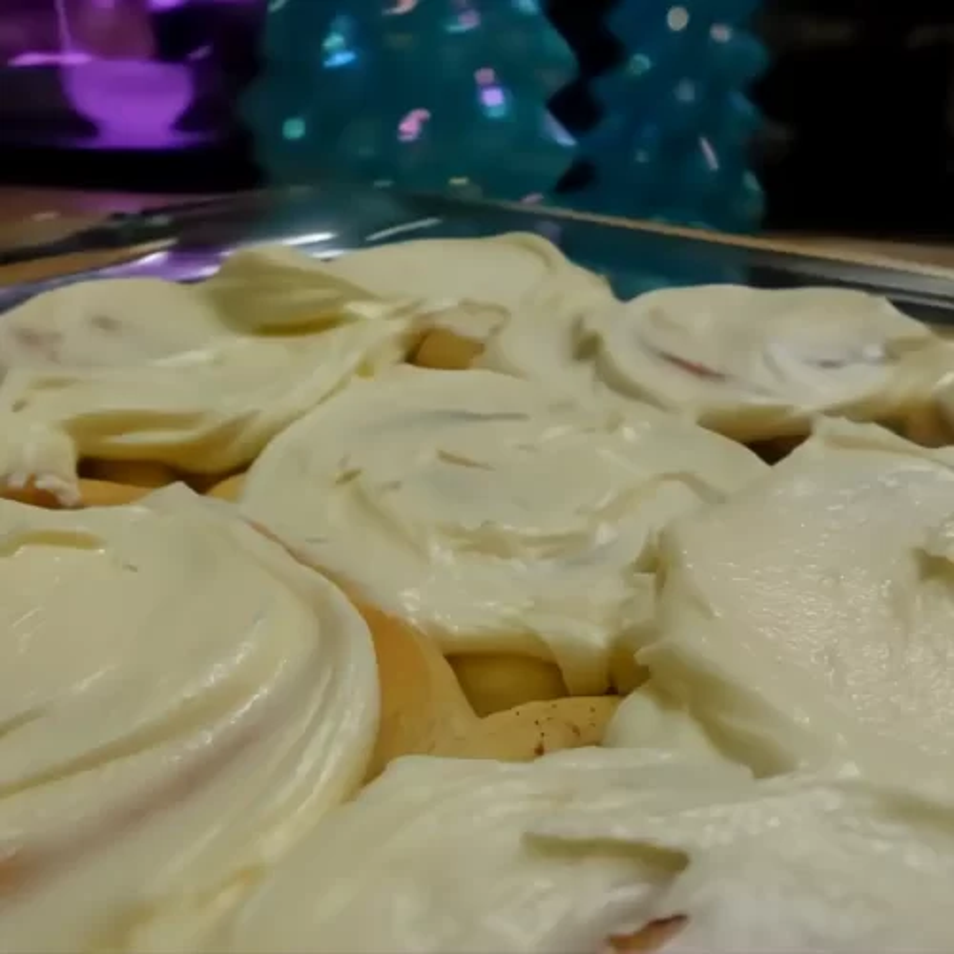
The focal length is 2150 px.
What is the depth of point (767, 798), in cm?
28.5
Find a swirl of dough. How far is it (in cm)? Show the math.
Pixel: (491, 508)
Endpoints: (247, 477), (754, 477)
Size in the image = 754 - 247 = 507 px
Actual size: about 8.5 cm
Distance from the camera = focal length * actual size / size in the image = 2150 * 8.5 / 507 = 36.0 cm
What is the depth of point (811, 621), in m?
0.317
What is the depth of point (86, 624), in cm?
31.3
